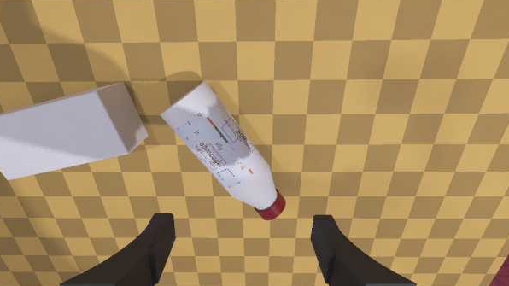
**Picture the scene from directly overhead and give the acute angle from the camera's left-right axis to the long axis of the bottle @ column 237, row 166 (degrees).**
56

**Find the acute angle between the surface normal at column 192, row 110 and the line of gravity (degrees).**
21

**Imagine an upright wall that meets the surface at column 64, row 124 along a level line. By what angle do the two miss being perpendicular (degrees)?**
0

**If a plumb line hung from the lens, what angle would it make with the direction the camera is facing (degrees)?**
26

